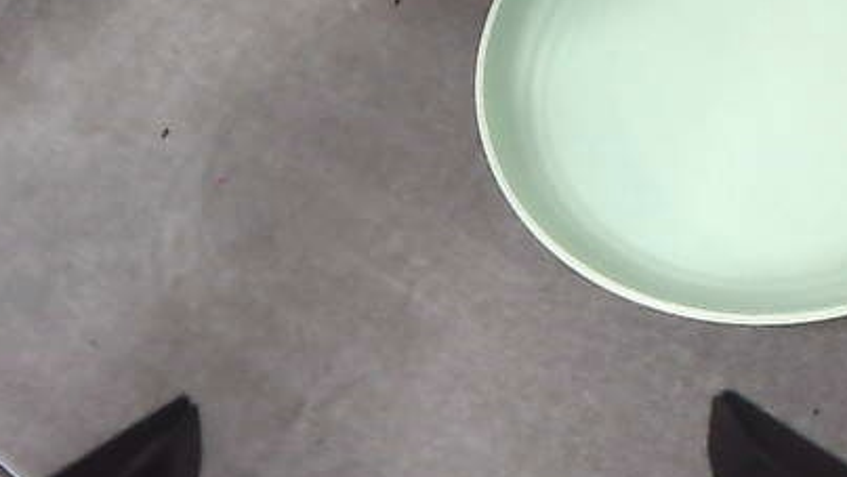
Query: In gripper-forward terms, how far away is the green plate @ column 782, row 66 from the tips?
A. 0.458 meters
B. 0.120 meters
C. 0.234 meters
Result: C.
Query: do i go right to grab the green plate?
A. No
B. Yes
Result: B.
